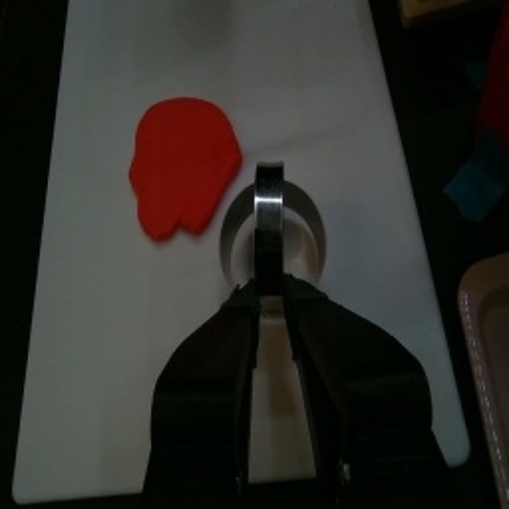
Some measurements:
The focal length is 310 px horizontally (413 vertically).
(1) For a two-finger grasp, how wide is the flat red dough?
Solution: 8.5 cm.
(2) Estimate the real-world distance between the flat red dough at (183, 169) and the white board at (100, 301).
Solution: 9.2 cm.
